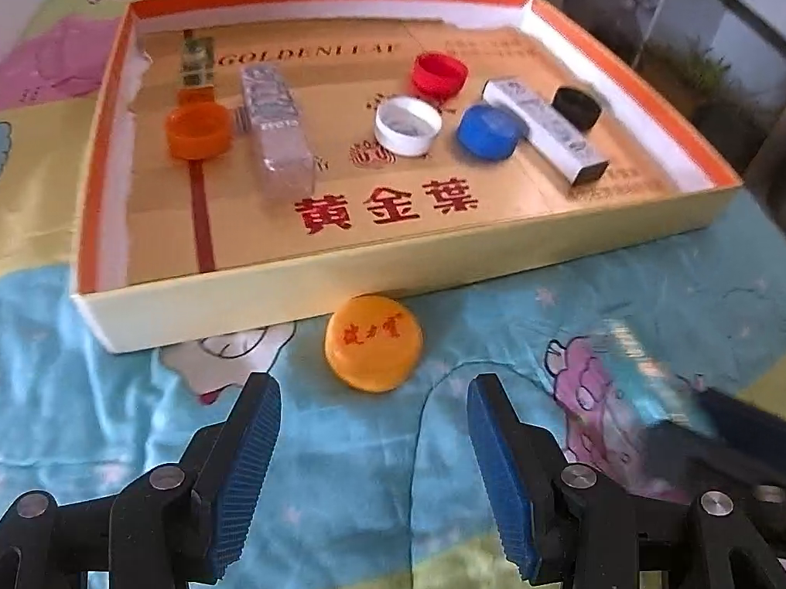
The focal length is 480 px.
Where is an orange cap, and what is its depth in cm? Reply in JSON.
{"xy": [197, 130], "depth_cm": 19.5}
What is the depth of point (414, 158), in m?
0.214
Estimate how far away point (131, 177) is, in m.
0.185
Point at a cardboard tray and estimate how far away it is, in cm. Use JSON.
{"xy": [387, 273], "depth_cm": 14.9}
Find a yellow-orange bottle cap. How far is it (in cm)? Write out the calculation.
Position in the image: (375, 342)
Edge pixels: (331, 317), (413, 370)
Span in pixels = sqrt((413 - 331)^2 + (370 - 317)^2) = 98 px
Physical span ≈ 3.0 cm
Depth = focal length * physical span / span in pixels = 480 * 3.0 / 98 = 14.7 cm
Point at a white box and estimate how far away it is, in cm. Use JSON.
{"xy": [545, 126], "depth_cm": 23.0}
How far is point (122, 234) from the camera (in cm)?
16.4
